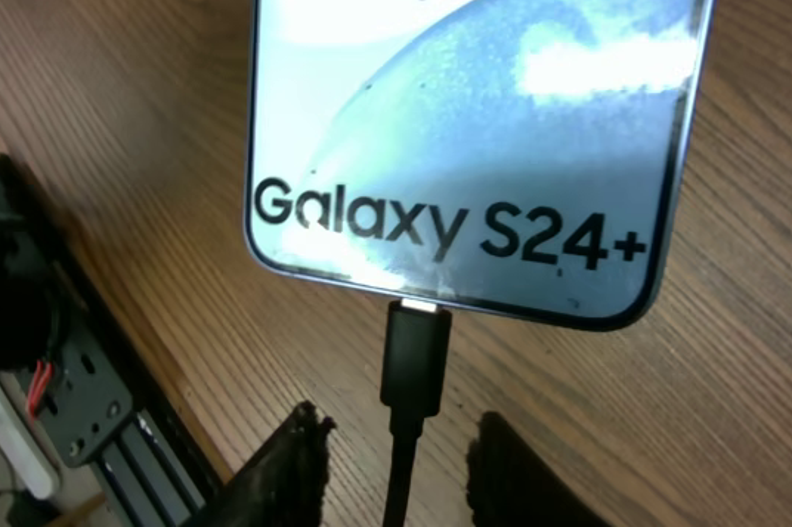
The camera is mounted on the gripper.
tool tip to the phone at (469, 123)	6.0 centimetres
